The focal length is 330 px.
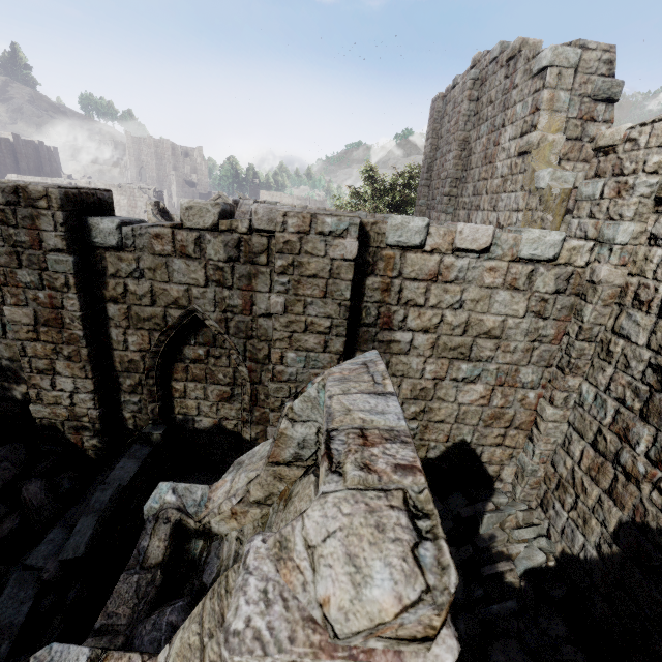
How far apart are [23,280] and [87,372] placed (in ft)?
6.05

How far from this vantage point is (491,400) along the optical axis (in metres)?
6.57

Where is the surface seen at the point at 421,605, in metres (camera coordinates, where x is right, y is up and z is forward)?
(0.17, -0.52, 0.62)

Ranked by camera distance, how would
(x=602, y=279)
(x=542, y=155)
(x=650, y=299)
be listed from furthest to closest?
(x=542, y=155), (x=602, y=279), (x=650, y=299)

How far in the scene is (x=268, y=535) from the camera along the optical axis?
87 centimetres

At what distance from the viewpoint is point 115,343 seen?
6324mm

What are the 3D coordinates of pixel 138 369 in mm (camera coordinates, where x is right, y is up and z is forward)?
(-3795, -763, 6512)

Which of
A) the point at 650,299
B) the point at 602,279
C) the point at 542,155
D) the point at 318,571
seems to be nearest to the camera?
the point at 318,571

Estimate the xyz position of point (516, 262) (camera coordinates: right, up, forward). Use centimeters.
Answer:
(315, 117, 562)

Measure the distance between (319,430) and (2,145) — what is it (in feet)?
202

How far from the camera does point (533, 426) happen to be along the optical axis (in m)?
6.73

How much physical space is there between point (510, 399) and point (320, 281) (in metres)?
4.46

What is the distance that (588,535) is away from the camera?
5562 mm

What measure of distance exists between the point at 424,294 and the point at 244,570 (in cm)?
552

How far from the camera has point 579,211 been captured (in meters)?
6.02

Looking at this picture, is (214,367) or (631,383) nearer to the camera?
(631,383)

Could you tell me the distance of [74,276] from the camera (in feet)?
18.2

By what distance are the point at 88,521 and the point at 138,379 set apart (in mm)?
2481

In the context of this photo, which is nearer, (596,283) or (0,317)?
(596,283)

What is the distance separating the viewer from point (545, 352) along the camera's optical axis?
619cm

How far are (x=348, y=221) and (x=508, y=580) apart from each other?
6.87 m

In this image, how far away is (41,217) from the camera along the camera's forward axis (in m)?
5.21
